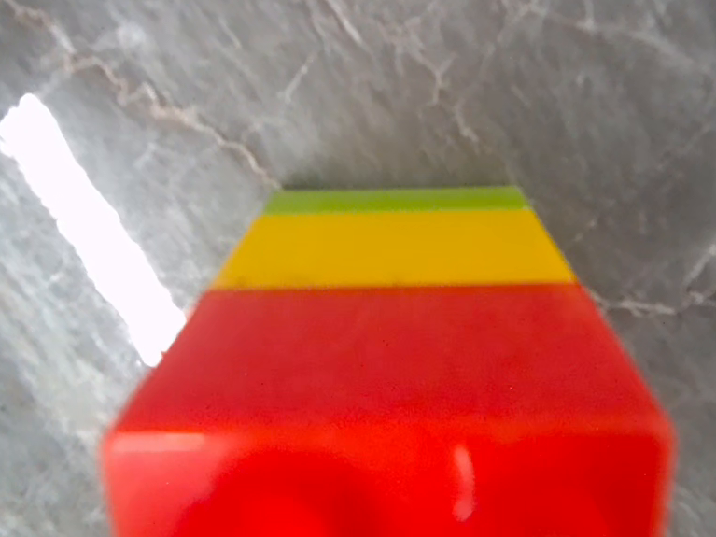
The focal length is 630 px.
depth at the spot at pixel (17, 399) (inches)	3.7
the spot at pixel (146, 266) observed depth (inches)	3.4
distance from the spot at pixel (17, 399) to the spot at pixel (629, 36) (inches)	3.7
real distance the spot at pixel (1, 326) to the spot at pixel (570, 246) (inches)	3.1
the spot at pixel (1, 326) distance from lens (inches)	3.5
